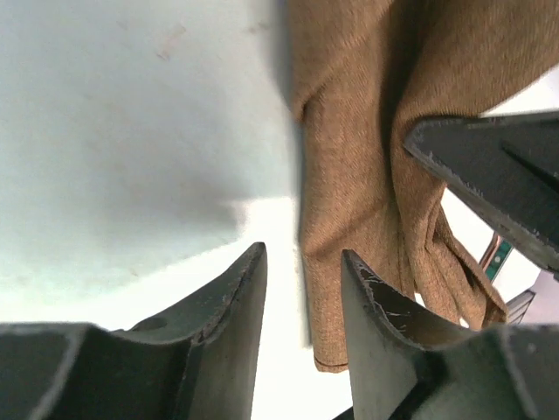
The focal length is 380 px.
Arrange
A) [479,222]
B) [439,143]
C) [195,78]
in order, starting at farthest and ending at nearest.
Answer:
[479,222]
[439,143]
[195,78]

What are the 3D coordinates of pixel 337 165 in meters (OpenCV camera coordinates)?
(0.024, -0.018, 0.154)

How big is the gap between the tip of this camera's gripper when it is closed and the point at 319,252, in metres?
0.03

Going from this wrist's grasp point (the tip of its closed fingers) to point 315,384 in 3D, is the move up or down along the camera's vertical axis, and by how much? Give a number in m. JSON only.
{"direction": "down", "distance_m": 0.102}

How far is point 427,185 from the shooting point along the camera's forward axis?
0.15 m

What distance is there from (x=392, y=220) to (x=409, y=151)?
4.6cm

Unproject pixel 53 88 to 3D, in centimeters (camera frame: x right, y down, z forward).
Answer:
(-5.6, -3.0, 9.7)

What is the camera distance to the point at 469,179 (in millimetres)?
141

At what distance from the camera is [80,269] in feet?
0.39

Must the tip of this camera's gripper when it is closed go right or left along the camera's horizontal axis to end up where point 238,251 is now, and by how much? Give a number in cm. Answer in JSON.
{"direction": "left", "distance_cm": 2.7}

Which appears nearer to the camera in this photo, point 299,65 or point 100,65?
point 100,65

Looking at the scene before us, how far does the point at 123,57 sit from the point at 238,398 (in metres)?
0.10

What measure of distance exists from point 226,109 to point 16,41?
58 mm

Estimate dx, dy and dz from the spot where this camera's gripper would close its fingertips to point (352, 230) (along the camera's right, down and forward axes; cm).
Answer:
(2.5, -0.9, 2.8)

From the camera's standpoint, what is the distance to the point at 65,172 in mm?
106

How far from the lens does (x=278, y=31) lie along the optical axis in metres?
0.13

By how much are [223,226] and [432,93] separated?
0.307 feet

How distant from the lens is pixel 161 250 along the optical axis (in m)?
0.14

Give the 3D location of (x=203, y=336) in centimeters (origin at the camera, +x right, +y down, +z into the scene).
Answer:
(-1.3, 2.3, 6.8)

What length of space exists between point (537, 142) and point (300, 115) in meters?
0.09

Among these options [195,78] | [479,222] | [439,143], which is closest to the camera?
[195,78]

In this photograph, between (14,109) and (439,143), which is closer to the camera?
(14,109)

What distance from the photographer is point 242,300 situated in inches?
3.96

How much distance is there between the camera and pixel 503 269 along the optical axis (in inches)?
18.73

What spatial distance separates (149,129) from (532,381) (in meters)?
0.11

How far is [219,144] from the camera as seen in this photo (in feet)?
0.43
